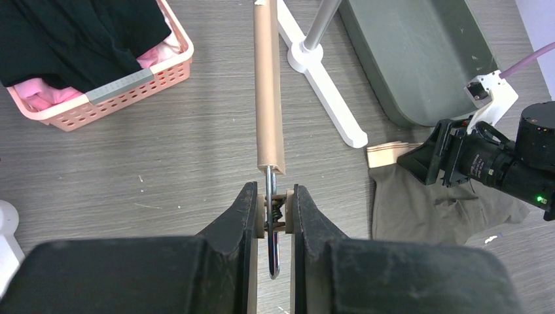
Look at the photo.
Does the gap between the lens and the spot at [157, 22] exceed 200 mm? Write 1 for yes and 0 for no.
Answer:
1
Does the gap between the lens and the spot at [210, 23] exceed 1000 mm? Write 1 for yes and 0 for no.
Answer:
0
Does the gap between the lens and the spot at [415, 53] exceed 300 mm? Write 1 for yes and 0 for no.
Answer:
1
